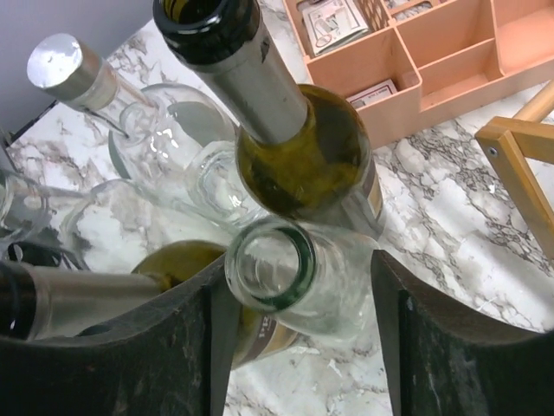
Q1. If the two objects were slid sideways until they lined up along the camera's line of sight, which would block the other from view, the silver cap located at (67, 67) or the wine bottle located at (21, 301)?
1. the wine bottle
2. the silver cap
A1. 1

Q2. If the camera turned toward the wine bottle located at (21, 301) and badly overshot, from which edge of the view would the wine bottle located at (21, 301) leave, right or left?
1. left
2. right
A2. 2

Q3. Gripper shoves the wine bottle located at (21, 301) sideways, camera view: which way does it go, left or right?
1. left
2. right
A3. 1

Q4. With focus locked on the silver cap located at (67, 67), does the wine bottle located at (21, 301) sit behind the focus or in front of the focus?
1. in front of the focus
2. behind the focus
A4. 1

